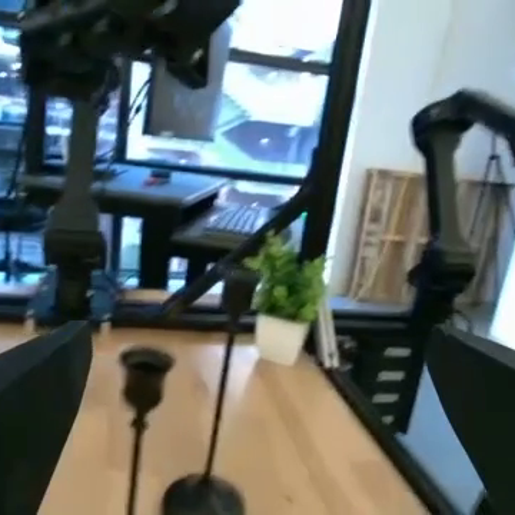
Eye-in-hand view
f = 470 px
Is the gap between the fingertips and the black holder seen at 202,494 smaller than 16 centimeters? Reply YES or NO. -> NO
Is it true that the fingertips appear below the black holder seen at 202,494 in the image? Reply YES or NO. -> NO
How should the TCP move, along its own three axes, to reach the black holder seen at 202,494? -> left by 2.1 centimeters, down by 25.2 centimeters, forward by 19.4 centimeters
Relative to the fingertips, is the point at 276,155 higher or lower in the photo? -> higher
